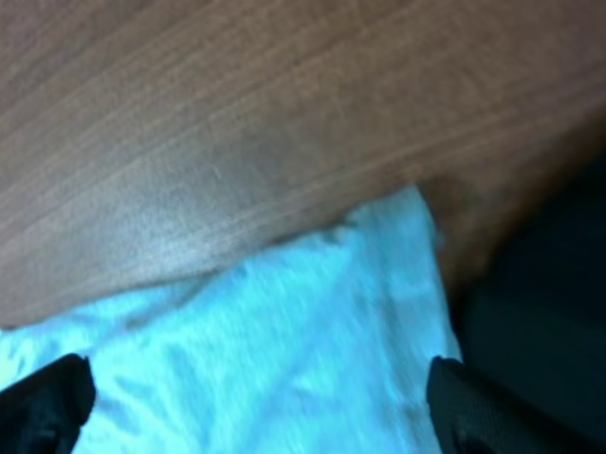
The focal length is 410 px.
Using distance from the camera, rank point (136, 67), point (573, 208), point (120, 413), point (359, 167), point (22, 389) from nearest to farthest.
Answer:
point (22, 389) → point (573, 208) → point (359, 167) → point (136, 67) → point (120, 413)

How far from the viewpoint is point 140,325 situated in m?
0.208

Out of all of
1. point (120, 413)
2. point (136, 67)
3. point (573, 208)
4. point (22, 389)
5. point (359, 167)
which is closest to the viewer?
point (22, 389)

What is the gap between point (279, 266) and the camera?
17.5 cm

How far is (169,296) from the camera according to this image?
0.198 m

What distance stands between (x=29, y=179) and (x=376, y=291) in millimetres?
202

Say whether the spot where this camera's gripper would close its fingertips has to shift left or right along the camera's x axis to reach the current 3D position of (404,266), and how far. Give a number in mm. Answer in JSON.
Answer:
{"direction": "right", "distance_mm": 48}

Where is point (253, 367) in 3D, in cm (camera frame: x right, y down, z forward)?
(-2.3, 6.5, 18.8)

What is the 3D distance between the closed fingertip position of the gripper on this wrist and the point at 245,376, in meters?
0.103

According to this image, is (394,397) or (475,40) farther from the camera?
(394,397)

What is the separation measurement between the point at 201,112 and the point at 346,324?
0.359ft

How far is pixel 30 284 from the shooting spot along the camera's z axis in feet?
0.771

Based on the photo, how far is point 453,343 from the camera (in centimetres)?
15.5

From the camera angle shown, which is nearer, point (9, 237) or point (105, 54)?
point (105, 54)

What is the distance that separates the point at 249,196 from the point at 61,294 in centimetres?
14.0

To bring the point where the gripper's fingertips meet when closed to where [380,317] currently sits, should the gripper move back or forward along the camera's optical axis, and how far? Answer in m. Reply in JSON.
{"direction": "forward", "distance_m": 0.069}

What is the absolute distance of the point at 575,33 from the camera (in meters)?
0.130

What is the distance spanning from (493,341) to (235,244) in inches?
4.14

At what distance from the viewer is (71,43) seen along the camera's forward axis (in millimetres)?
194

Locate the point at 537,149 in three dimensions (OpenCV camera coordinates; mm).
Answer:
(74, -25, 138)

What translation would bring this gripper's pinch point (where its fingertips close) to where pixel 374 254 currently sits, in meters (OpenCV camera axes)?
(0.037, -0.024, 0.066)

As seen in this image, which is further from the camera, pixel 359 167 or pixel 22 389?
pixel 359 167

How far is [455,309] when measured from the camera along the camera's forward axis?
0.508ft

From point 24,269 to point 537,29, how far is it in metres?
0.277

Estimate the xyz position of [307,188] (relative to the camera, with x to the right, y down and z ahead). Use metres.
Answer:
(0.001, -0.015, 0.165)

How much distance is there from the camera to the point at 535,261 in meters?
0.138

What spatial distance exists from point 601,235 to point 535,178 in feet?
0.081
